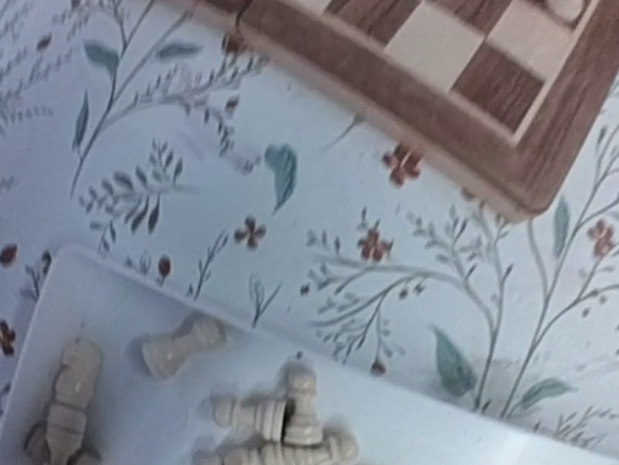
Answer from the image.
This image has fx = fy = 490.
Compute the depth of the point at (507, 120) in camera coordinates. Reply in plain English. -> The depth is 6.9 inches.
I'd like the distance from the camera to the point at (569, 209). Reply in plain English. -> That's 7.6 inches.
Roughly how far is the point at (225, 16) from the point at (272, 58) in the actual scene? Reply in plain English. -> Close to 1.1 inches.
